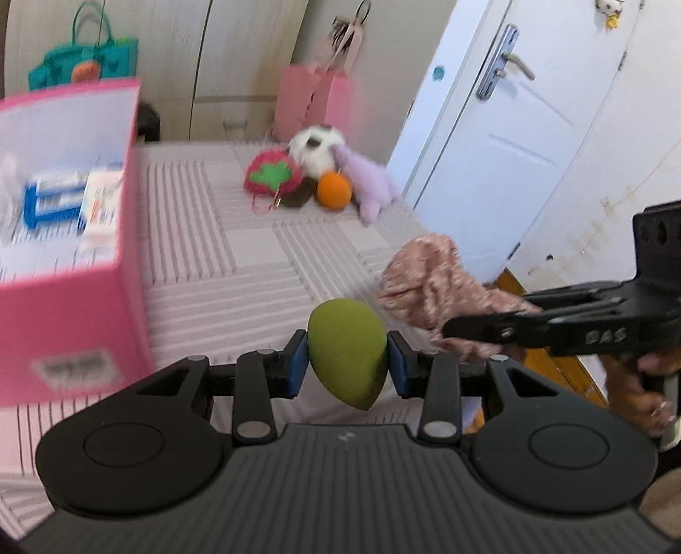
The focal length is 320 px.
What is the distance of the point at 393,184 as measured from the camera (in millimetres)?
420

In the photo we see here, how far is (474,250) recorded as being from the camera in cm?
119.4

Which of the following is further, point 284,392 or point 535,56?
point 535,56

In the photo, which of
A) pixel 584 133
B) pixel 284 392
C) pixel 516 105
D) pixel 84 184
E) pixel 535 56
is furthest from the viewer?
pixel 584 133

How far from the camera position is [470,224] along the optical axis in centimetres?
104.3

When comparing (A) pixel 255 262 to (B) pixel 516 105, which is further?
(B) pixel 516 105

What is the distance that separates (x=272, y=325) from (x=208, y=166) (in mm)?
239

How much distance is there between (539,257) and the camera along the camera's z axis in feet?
4.338

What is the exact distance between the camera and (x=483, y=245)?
3.937 feet

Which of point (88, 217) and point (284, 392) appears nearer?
point (284, 392)

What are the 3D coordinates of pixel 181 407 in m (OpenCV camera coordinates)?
(-0.038, 0.034, 0.062)

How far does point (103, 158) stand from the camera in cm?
27.3

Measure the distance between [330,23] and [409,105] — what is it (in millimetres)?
498

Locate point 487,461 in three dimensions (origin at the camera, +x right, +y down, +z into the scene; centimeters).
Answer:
(2.6, 3.6, 4.5)

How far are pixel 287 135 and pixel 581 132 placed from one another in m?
1.147

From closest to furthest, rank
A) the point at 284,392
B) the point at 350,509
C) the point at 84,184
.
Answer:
the point at 350,509, the point at 284,392, the point at 84,184

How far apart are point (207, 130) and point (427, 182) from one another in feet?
2.616

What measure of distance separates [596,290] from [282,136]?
3.150 ft

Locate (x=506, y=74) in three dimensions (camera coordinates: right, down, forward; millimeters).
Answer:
(385, -449, 585)

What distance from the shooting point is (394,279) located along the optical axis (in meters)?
0.196

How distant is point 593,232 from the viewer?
1.065 meters

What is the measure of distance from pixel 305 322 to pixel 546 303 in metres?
0.184

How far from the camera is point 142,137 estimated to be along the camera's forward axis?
0.691 meters
